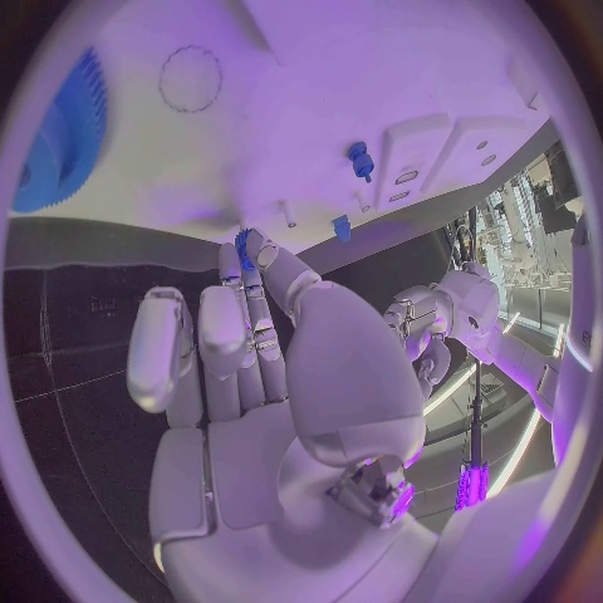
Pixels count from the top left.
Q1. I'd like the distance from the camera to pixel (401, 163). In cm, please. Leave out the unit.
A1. 10.5

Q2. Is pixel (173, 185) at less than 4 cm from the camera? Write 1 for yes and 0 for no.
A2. 0

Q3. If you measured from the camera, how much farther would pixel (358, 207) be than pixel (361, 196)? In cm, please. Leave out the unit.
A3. 3.6

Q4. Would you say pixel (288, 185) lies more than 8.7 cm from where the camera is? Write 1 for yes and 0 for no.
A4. 1

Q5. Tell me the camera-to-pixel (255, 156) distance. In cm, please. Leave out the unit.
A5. 8.1

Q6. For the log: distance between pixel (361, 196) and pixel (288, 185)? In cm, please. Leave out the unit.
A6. 8.0

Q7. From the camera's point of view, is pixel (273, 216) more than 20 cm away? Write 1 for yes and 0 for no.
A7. 0

